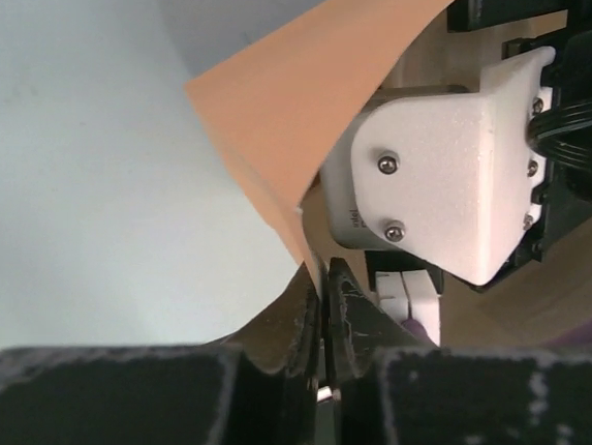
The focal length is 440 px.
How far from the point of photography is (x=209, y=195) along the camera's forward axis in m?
0.392

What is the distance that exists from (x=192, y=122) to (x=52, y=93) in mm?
112

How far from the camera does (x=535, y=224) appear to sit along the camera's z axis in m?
0.152

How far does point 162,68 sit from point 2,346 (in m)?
0.276

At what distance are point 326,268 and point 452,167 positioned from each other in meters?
0.047

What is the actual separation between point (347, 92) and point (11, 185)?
0.364 m

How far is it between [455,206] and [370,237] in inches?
1.10

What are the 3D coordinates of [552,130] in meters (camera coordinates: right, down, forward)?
(0.076, -0.027, 0.126)

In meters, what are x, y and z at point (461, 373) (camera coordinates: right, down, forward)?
(0.012, 0.011, 0.032)

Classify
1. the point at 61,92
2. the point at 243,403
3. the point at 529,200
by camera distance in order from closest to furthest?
the point at 243,403
the point at 529,200
the point at 61,92

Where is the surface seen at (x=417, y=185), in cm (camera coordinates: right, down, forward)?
(3.1, -0.9, 11.1)

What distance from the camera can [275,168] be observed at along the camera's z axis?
123 millimetres

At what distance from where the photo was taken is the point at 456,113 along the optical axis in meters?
0.099

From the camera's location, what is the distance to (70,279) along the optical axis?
1.303 ft

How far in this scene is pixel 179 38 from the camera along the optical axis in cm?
37.0

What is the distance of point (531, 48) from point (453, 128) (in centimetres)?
4.9

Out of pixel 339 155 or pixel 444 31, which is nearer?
pixel 339 155

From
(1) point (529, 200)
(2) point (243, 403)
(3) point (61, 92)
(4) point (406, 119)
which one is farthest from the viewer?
(3) point (61, 92)

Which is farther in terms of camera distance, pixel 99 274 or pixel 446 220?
pixel 99 274

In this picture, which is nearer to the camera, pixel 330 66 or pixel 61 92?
pixel 330 66

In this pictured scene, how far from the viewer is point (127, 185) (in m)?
0.387

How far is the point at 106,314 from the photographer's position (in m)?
0.404

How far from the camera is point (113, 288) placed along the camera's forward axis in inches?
15.77
